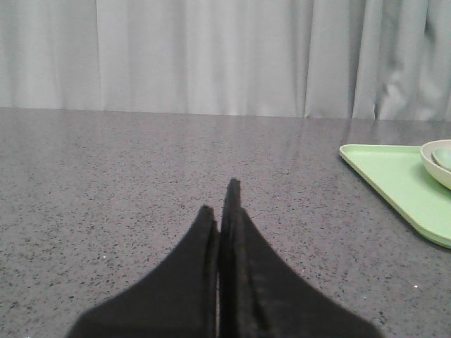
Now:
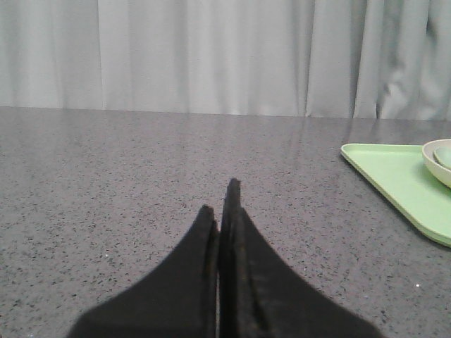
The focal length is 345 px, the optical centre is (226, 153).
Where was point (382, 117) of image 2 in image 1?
[381, 117]
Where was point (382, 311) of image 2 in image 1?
[381, 312]
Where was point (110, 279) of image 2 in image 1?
[107, 281]
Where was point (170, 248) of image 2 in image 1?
[168, 249]
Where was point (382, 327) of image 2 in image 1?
[380, 328]
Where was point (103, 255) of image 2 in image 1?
[101, 257]
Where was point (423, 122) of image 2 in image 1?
[422, 122]
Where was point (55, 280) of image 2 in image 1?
[52, 282]
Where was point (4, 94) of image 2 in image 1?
[2, 94]
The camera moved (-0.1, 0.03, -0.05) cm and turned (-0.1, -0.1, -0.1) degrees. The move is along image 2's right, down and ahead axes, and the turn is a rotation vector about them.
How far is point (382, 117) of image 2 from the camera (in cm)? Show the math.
Match in image 1: (381, 117)
Lens distortion: small
Without the rotation = (381, 117) rotated by (0.1, 0.1, 0.1) degrees = (382, 117)
Shift in x = 382 - 382 = 0 px, too small to triangulate
Depth: about 79.8 cm
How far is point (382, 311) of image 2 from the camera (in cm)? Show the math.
Match in image 1: (381, 312)
Lens distortion: small
Without the rotation = (381, 312) rotated by (0.1, 0.1, 0.1) degrees = (381, 312)
Shift in x = 381 - 382 = -1 px, too small to triangulate
Depth: about 22.9 cm
